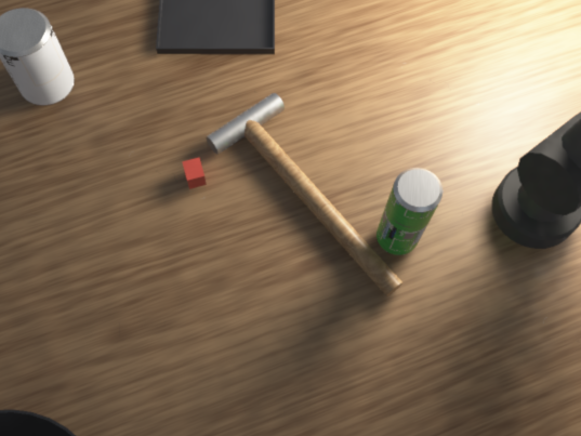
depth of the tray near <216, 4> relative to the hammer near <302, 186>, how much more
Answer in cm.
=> 14.4
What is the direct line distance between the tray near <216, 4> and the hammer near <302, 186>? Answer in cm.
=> 32.9
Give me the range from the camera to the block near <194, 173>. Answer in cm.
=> 83.0
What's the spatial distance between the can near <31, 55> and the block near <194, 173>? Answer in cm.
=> 24.0
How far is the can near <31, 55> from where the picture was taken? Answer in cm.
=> 80.4
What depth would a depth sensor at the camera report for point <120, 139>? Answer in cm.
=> 87.7
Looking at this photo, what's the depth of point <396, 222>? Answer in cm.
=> 73.8
